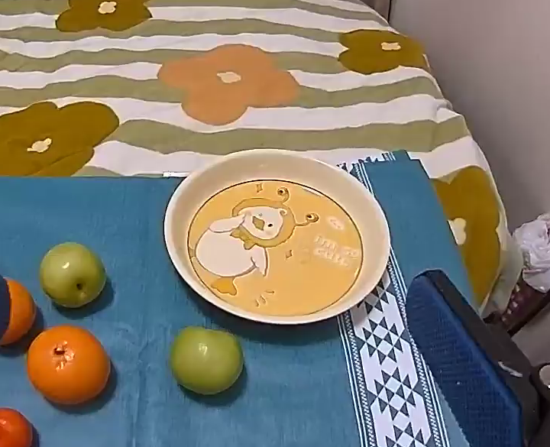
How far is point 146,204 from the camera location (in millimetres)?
460

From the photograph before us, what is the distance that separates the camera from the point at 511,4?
2.944 feet

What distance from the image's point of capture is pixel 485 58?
1035 mm

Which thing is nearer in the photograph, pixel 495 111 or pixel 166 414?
pixel 166 414

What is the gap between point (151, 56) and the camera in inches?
38.01

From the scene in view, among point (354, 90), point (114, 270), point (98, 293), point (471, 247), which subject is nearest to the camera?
point (98, 293)

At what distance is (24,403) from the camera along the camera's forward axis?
307 mm

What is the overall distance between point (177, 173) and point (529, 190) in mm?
764

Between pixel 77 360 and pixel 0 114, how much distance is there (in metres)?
0.72

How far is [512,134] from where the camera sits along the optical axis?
3.232 ft

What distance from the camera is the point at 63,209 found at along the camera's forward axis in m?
0.44

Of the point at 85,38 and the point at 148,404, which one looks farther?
the point at 85,38

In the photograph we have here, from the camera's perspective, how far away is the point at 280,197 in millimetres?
478

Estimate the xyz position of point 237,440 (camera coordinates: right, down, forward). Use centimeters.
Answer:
(-2.2, 16.1, 32.0)

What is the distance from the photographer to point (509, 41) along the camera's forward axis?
0.94 metres

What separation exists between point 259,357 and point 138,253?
0.15m

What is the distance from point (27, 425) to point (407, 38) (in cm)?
116.2

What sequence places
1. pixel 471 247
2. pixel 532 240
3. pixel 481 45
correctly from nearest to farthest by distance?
pixel 471 247 < pixel 532 240 < pixel 481 45

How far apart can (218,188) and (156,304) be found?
0.14 m

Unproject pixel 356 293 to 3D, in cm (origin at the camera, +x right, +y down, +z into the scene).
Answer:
(6.7, 5.8, 38.3)

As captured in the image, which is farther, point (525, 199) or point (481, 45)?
point (481, 45)

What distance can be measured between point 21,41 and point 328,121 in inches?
30.69

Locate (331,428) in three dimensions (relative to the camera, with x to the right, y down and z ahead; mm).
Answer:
(47, 157, 333)
